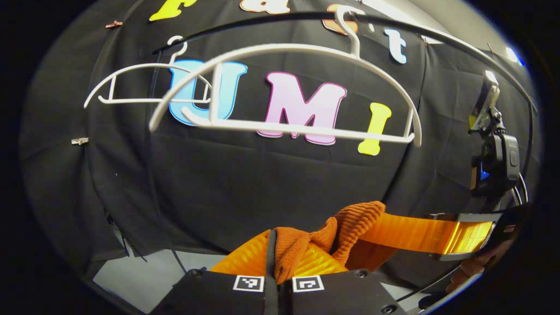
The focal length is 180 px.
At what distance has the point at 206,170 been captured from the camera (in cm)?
69.3

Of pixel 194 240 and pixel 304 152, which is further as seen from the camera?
pixel 194 240

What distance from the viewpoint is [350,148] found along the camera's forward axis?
76.7cm

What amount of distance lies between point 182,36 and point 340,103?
0.794 meters

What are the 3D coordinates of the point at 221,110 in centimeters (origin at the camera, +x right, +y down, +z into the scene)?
(-23.5, -21.3, 64.6)

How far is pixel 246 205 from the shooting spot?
31.07 inches

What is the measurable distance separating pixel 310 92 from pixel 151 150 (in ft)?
2.455

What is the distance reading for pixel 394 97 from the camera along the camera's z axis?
2.468 ft

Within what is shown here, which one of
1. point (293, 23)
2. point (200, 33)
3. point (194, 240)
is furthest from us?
point (194, 240)

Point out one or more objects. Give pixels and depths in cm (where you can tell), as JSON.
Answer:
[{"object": "rail", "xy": [268, 18], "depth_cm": 17.9}, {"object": "rust-orange knit sweater", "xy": [353, 221]}, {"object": "bare white hanger", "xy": [285, 87]}]

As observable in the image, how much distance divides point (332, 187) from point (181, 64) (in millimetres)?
951

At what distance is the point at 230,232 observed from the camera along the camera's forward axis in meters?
0.853

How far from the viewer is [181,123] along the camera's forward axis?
1.984ft

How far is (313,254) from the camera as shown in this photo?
93 mm

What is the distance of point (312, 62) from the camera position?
64.2cm

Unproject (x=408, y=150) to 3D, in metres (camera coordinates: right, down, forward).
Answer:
(0.793, -0.038, 0.867)

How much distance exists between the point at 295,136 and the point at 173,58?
545 mm

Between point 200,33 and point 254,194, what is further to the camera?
point 254,194
